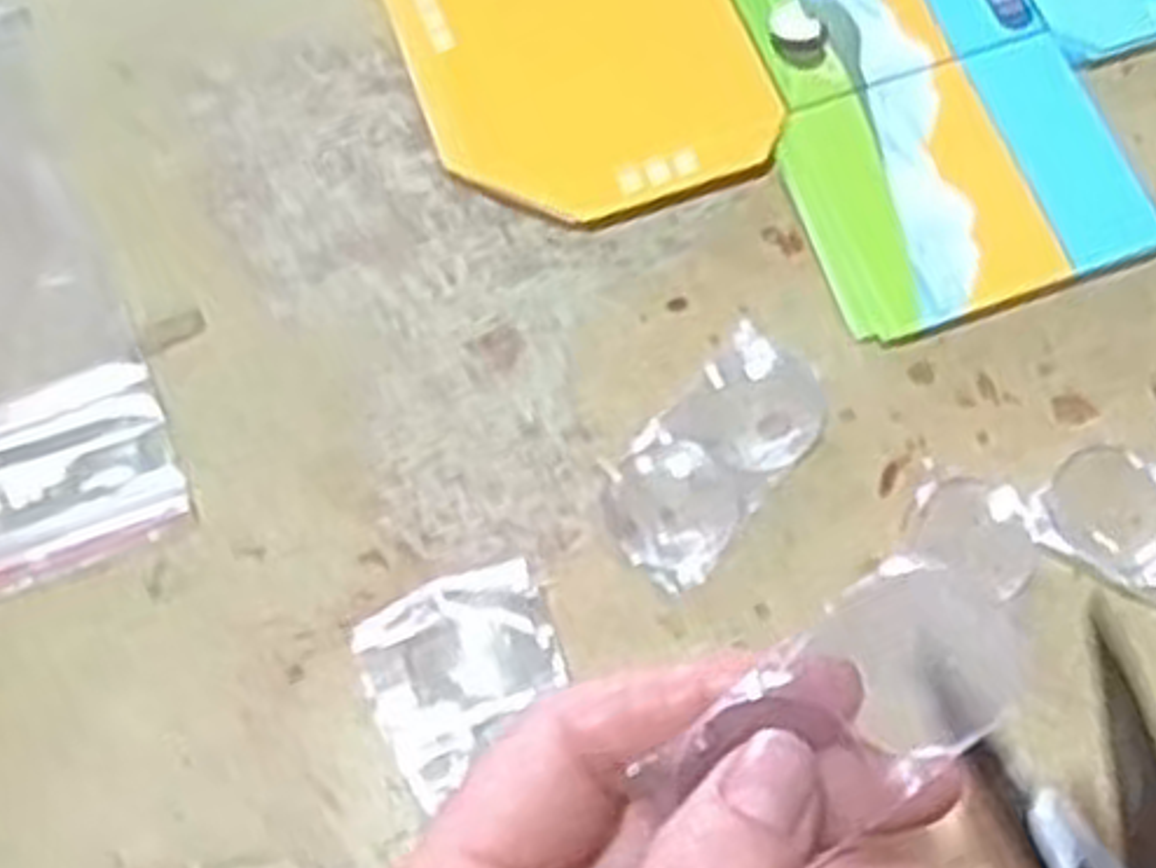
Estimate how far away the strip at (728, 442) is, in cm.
36.5
